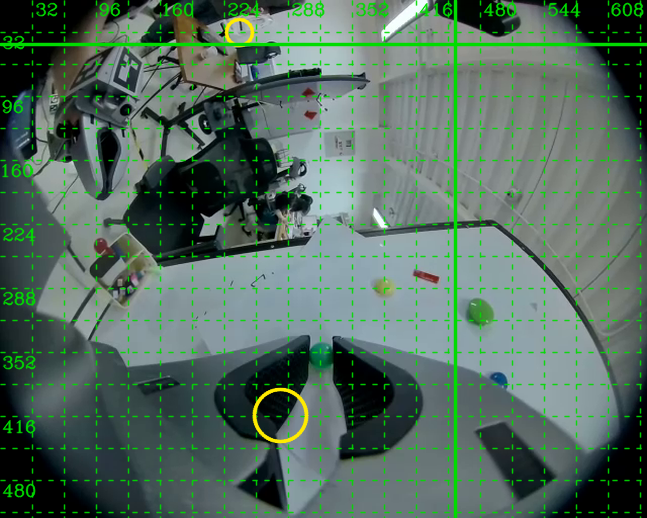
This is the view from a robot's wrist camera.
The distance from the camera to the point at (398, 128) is 2.22 metres.
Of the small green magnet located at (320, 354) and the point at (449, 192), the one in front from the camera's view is the small green magnet located at (320, 354).
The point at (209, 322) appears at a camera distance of 0.14 metres.
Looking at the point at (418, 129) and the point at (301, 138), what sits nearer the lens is the point at (418, 129).
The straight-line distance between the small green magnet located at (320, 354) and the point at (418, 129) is 3.09 metres.
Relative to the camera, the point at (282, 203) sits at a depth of 2.17 metres.
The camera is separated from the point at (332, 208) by 3.81 metres.
